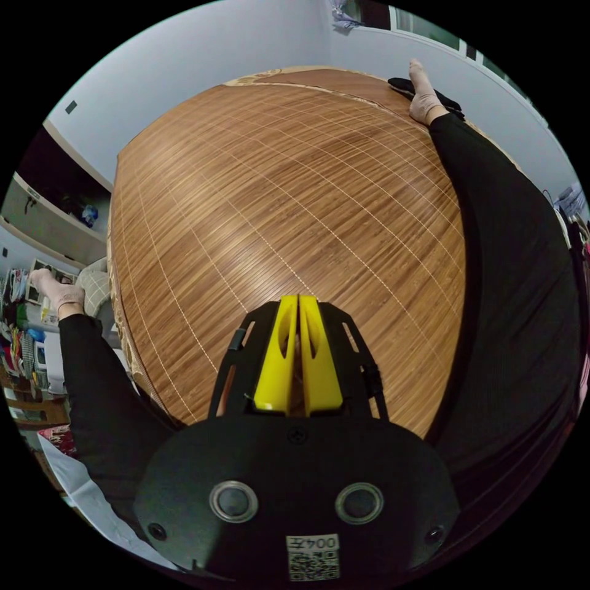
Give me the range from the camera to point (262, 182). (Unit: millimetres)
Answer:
Around 279 mm.
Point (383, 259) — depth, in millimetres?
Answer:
Around 229 mm.
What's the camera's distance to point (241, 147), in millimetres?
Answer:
Around 316 mm.
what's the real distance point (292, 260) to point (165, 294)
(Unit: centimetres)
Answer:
Around 21.8 cm.
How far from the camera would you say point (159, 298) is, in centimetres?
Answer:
Around 24.1 cm.
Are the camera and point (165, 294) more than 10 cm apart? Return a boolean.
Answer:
True
